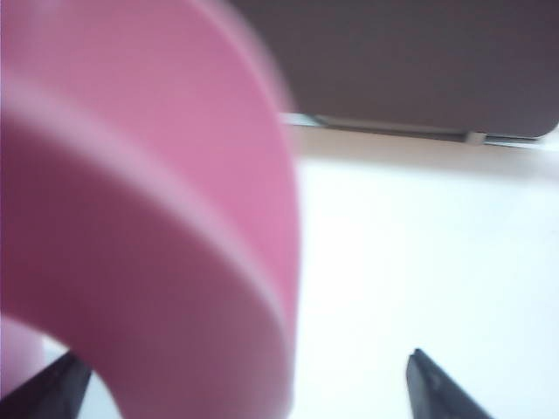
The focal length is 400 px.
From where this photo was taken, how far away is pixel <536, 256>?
That's 37.2 centimeters.
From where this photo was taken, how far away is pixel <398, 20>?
That's 49.1 centimeters.
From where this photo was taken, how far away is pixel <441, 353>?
That's 26.9 centimeters.
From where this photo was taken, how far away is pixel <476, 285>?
That's 33.0 centimeters.
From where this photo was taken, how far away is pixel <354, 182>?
That's 46.4 centimeters.
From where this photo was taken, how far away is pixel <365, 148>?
That's 54.8 centimeters.
